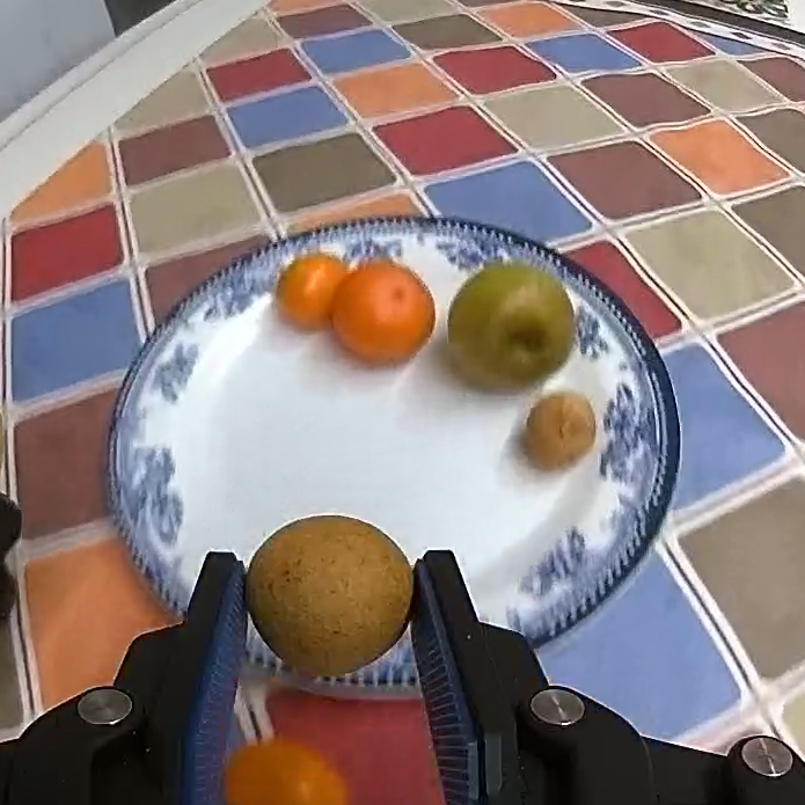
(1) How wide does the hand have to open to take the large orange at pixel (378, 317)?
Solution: Around 40 mm across.
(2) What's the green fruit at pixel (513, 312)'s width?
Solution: That'd be about 47 mm.
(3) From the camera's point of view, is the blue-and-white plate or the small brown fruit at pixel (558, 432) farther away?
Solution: The more distant is the blue-and-white plate.
